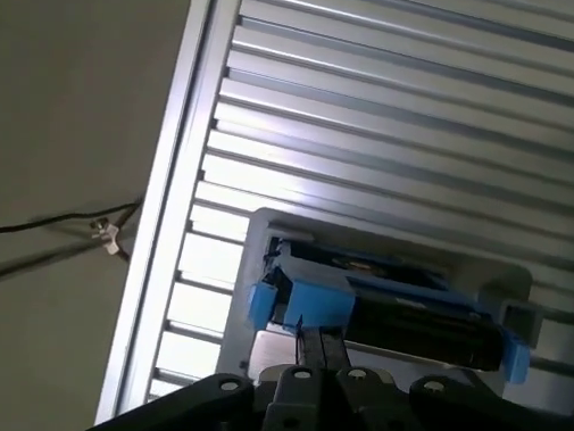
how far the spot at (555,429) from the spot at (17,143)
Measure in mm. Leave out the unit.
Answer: 1290
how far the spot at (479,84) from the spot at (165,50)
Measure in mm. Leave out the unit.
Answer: 942
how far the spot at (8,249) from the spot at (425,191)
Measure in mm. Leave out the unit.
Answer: 1155
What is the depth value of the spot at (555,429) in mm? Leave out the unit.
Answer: 92
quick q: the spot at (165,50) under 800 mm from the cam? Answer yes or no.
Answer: no
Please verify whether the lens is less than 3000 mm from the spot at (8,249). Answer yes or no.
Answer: yes
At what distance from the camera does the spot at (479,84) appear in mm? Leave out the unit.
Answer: 332
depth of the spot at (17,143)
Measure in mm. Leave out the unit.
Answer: 1126
